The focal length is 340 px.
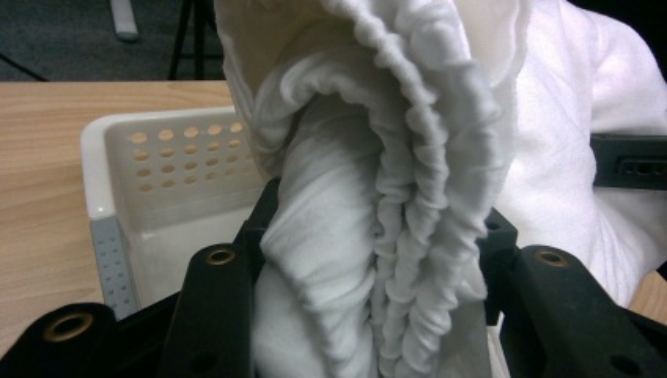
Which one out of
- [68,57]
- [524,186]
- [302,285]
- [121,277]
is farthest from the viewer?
[68,57]

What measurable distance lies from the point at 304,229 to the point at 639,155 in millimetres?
157

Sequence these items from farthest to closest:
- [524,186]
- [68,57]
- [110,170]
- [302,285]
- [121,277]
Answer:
[68,57] → [110,170] → [121,277] → [524,186] → [302,285]

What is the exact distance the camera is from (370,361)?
7.4 cm

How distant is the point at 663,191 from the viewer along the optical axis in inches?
5.98

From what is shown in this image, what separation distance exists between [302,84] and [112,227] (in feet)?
0.421

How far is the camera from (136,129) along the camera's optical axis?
0.645 ft

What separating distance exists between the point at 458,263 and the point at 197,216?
0.232m

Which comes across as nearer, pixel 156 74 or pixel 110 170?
pixel 110 170

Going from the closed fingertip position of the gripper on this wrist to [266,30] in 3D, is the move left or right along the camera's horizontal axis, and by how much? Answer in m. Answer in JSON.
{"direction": "left", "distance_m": 0.025}

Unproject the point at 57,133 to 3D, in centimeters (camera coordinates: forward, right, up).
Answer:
(26.2, -21.4, 4.4)

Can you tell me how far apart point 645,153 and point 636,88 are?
0.031 metres

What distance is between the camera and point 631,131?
0.152 metres

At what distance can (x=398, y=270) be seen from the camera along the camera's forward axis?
0.230 feet

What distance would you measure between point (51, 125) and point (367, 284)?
0.307 m

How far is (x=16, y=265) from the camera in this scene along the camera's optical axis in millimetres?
202

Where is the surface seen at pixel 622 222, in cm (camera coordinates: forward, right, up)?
(15.8, 13.5, -1.6)

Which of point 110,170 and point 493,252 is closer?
point 493,252

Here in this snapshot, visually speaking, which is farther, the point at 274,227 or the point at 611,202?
the point at 611,202

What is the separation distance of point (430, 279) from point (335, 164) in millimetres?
30

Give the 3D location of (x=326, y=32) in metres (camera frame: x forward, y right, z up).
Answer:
(0.069, -0.001, 0.032)

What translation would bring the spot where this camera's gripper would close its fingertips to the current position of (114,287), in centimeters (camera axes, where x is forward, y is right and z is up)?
(2.4, -9.8, -3.2)

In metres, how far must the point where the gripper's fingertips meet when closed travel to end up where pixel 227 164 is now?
0.167

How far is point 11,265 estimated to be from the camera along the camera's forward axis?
201 millimetres

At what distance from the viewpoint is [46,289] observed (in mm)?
199

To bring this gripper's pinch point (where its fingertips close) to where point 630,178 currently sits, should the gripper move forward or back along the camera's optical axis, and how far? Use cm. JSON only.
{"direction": "forward", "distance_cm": 3.5}

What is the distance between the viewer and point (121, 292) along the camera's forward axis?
13.7 cm
